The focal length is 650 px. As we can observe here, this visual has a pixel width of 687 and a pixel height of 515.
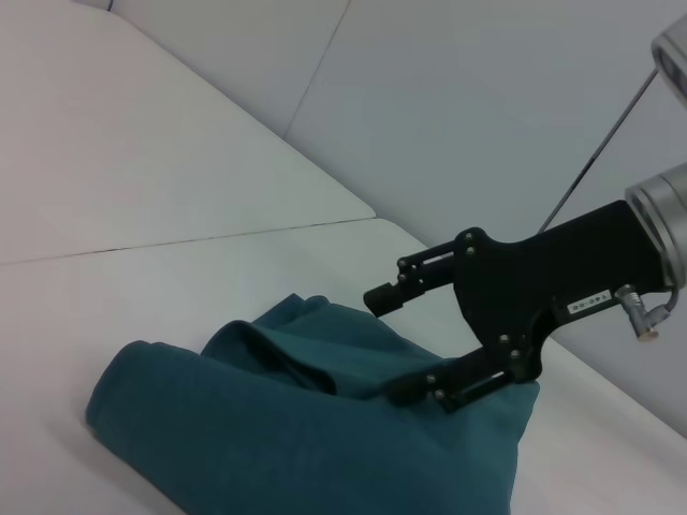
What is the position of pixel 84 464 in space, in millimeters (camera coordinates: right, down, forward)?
(-123, 99, 322)

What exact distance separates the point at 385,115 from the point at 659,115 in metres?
0.33

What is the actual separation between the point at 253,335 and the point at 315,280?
186mm

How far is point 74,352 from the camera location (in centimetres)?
38.3

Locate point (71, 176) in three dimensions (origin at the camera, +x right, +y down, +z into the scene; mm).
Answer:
(-225, -72, 561)

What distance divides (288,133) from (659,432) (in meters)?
0.62

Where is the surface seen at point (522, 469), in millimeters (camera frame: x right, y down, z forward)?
(145, 163, 514)

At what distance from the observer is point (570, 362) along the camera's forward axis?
0.77 metres

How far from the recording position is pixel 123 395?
1.111ft

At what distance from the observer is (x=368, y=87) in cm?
89.8

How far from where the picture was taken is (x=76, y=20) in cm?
96.4

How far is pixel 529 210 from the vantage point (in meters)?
0.81

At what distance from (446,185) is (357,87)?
0.611ft

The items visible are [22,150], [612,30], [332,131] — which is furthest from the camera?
[332,131]

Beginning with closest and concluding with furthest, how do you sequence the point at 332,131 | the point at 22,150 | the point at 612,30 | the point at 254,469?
the point at 254,469 < the point at 22,150 < the point at 612,30 < the point at 332,131

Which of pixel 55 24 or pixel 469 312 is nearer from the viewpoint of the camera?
pixel 469 312

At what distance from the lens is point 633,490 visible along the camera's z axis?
57.5cm

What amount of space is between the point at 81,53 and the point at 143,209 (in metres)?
0.39

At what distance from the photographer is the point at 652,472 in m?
0.62

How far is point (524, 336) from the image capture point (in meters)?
0.34

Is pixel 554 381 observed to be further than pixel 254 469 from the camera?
Yes

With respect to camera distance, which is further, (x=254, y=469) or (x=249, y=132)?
(x=249, y=132)

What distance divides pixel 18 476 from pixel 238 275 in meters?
0.28
